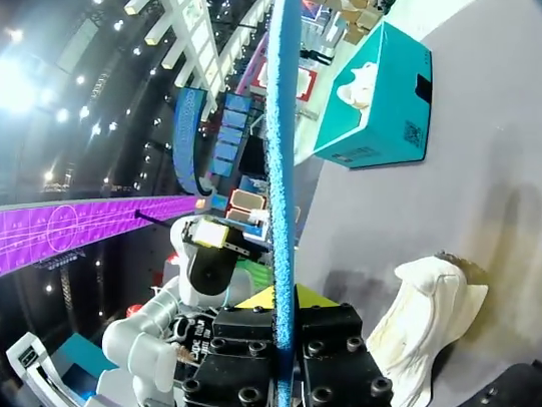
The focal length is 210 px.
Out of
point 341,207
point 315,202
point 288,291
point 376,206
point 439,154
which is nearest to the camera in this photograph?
point 288,291

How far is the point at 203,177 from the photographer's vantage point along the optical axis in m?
7.673

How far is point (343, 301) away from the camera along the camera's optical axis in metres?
0.465

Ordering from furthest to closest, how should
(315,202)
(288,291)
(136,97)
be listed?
1. (136,97)
2. (315,202)
3. (288,291)

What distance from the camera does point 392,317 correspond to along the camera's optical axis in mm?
199

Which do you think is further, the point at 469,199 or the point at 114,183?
the point at 114,183

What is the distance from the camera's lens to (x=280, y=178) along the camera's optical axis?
2.53 inches

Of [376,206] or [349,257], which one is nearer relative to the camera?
[376,206]

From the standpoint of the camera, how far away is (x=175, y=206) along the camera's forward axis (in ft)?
25.251

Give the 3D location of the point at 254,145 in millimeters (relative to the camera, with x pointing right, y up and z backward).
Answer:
(-582, 2032, -7302)

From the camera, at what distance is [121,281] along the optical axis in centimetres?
590.8

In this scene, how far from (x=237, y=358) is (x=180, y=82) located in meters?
8.109

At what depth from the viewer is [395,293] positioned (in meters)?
0.302

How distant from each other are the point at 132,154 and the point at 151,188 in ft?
5.867

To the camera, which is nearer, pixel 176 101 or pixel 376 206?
pixel 376 206

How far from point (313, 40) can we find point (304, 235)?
23.971ft

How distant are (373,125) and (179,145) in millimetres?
7814

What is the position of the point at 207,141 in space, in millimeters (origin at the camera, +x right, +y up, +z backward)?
(-2350, 2270, -7389)

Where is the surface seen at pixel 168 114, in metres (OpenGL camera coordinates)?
(-3.782, 3.233, -6.659)

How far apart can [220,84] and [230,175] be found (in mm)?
3584

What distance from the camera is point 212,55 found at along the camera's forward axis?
6481mm

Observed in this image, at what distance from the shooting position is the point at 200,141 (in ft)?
24.165

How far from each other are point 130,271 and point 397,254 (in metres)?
8.196
